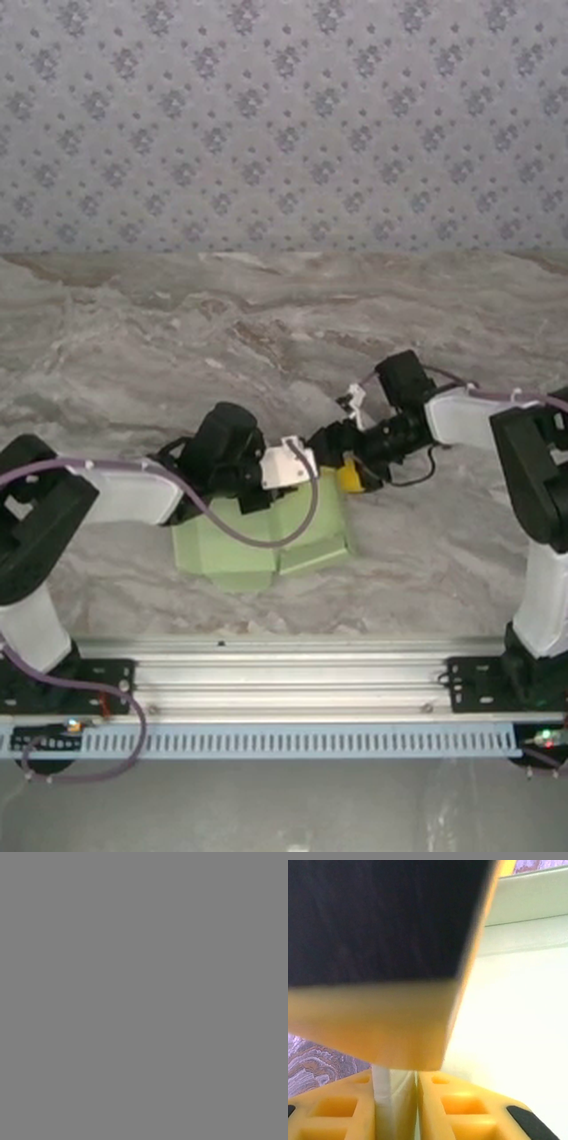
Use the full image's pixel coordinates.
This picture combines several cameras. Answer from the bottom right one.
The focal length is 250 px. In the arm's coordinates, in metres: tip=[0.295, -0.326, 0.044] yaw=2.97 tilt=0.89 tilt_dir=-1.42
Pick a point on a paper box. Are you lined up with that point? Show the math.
Paper box: at (384, 1098)
Where the gripper would land if lowered vertically: (421, 1083)
Gap right in the image ≈ 0.009 m, ignoring height (the point only appears left of the landing spot because of the viewpoint)
Gap up in the image ≈ -0.005 m
Image right, in the arm's axes = (cos(yaw), sin(yaw)) = (cos(2.97), sin(2.97)) = (-0.985, 0.171)
Image up, in the arm's axes = (-sin(yaw), cos(yaw)) = (-0.171, -0.985)
Move = gap right * image right + gap up * image up = 0.009 * (-0.985, 0.171) + (-0.005) * (-0.171, -0.985) = (-0.008, 0.006) m
Goal = tip + move = (0.295, -0.326) + (-0.008, 0.006) = (0.287, -0.320) m
Distance to move = sqrt((-0.008)^2 + 0.006^2) = 0.010 m
Lined up (within 0.02 m)? 0.010 < 0.02, so yes
